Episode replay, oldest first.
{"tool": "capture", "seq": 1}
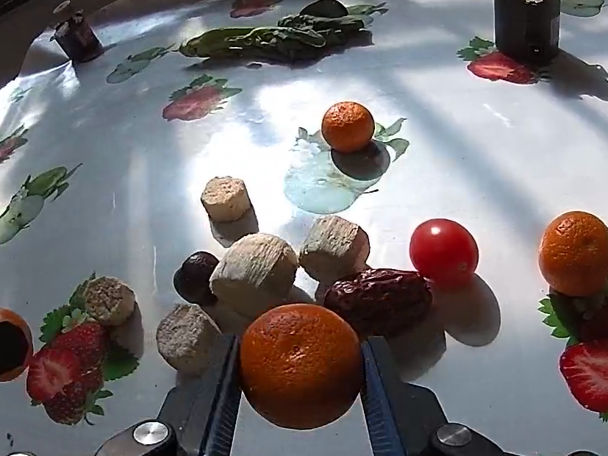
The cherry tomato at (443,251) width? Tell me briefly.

About 1.3in.

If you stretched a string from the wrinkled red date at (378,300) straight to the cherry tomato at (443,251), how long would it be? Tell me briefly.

About 1.4in apart.

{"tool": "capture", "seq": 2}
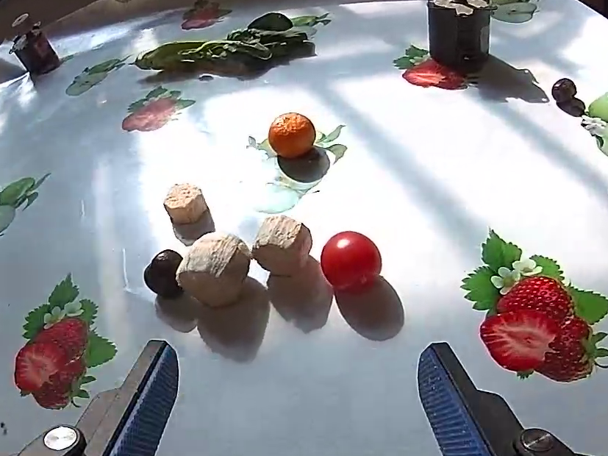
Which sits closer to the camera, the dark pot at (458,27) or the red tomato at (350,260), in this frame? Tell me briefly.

The red tomato, by the look of it.

